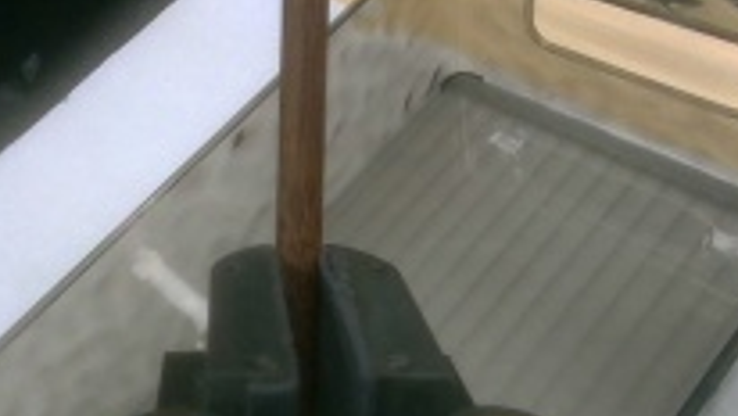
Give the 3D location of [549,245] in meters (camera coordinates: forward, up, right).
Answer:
(0.296, -0.014, 0.063)

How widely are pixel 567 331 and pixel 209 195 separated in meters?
0.129

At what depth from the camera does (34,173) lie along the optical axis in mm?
353

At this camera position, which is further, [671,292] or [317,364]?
[671,292]

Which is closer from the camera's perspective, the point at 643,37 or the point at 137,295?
the point at 137,295

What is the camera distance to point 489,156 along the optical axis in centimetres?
32.4

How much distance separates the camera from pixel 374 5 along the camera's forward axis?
28.8 centimetres

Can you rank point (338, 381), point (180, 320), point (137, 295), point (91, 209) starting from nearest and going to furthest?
point (338, 381) → point (137, 295) → point (180, 320) → point (91, 209)

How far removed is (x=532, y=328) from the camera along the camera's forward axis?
277 mm

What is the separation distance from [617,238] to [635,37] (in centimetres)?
7.0

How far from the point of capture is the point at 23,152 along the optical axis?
36.3 centimetres

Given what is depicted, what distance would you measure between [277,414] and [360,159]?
256 millimetres

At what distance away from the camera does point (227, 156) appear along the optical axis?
0.258 metres

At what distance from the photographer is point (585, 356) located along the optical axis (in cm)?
26.9

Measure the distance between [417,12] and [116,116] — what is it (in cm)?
15.4

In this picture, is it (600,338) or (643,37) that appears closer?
(600,338)

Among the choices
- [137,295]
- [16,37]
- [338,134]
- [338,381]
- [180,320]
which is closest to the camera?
[338,381]

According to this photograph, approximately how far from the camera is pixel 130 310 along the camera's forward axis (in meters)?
0.252

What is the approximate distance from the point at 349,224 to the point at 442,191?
38 mm

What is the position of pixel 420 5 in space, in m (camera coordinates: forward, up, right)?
(0.312, 0.077, 0.018)

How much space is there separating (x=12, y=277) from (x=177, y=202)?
120 millimetres

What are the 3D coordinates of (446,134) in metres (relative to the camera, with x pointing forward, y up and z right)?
(0.333, 0.030, 0.030)

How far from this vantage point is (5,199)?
1.134ft
